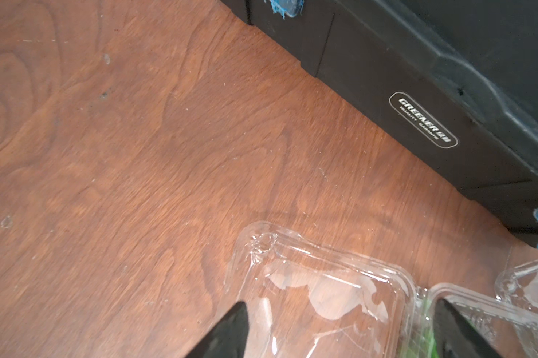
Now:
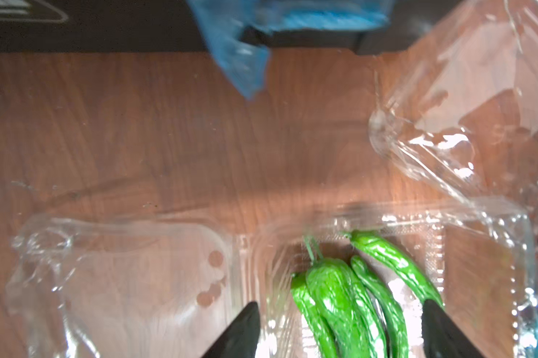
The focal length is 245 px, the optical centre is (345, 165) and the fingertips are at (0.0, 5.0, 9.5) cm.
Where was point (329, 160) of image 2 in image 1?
[469, 277]
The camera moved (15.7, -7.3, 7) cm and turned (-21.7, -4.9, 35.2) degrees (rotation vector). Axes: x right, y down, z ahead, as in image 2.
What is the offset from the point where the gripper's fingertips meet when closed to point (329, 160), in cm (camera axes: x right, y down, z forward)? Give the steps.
Same point in image 1: (469, 277)
Lens distortion: small
With the camera's turn undone = (469, 277) rotated by (21.7, 4.9, -35.2) degrees = (506, 89)
Disparity in x = 506 − 329 = 177 px
Pixels from centre = 506 − 345 = 161 px
Depth = (focal length × move right − pixels from centre × move ahead) ÷ disparity = (245 × 15.7 − 161 × 7) ÷ 177 = (3846.5 − 1127) ÷ 177 = 2719.5 ÷ 177 = 15.4 cm
Right of the camera = (x − centre x) × depth ÷ focal length = (329 − 345) × 15.4 ÷ 245 = -1.0 cm
Down from the camera = (y − centre y) × depth ÷ focal length = (160 − 165) × 15.4 ÷ 245 = -0.3 cm
From the fingertips = (right, down, depth) − fingertips = (-1.0, -0.3, 15.4) − (0.0, 5.0, 9.5) = (-1.0, -5.3, 5.9) cm
Is that point where the fingertips would close? no
